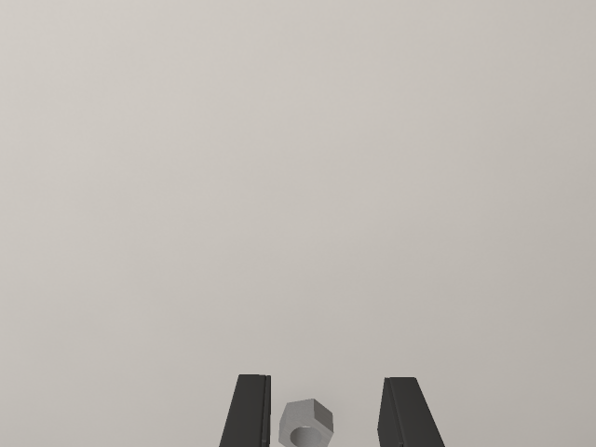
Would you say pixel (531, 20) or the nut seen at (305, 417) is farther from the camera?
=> The nut seen at (305, 417).
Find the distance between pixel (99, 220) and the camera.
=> Approx. 138mm.
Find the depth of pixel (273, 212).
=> Approx. 136mm.
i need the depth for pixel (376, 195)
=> Approx. 133mm.
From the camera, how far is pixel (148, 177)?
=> Approx. 132mm.
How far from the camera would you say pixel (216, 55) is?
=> Approx. 118mm.
